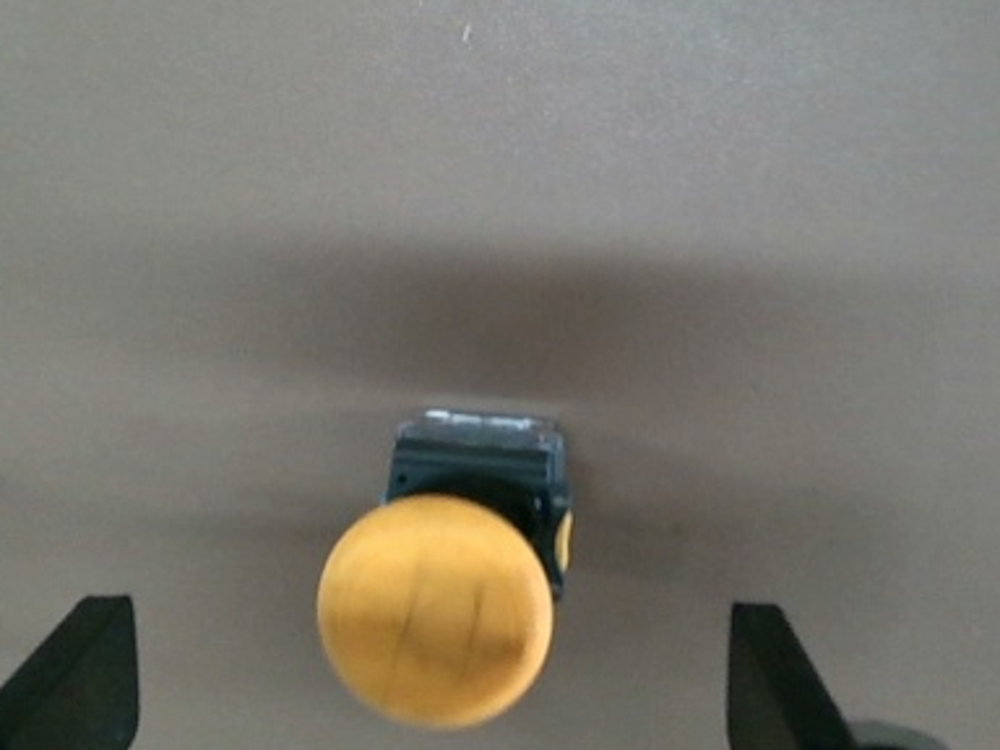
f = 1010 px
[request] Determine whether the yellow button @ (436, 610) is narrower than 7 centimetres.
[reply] yes
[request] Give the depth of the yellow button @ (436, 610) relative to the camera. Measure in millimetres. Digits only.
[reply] 165
